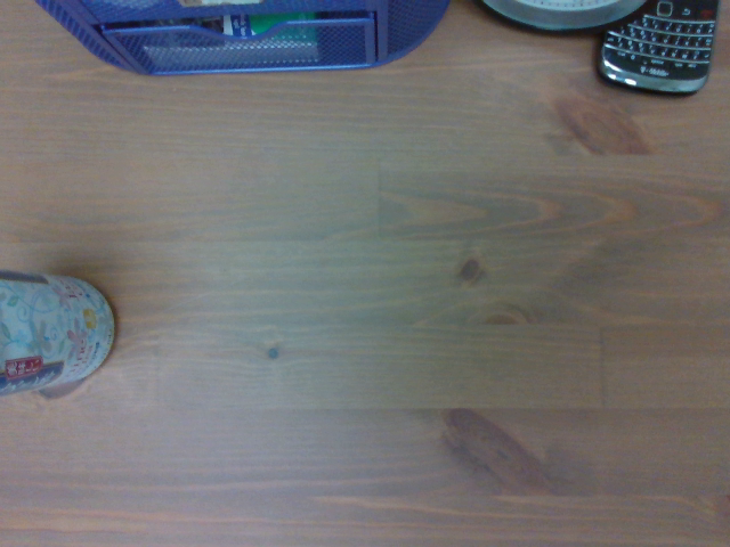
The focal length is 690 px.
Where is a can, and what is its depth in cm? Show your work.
Pixel: (47, 333)
Edge pixels: (57, 276), (57, 386)
Apparent size = 386 − 276 = 110 px
Real size ≈ 5.2 cm
Distance = focal length × real size ÷ apparent size = 690 × 5.2 ÷ 110 = 32.6 cm
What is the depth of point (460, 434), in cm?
37.0
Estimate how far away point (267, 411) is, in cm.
37.1
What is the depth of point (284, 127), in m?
0.377
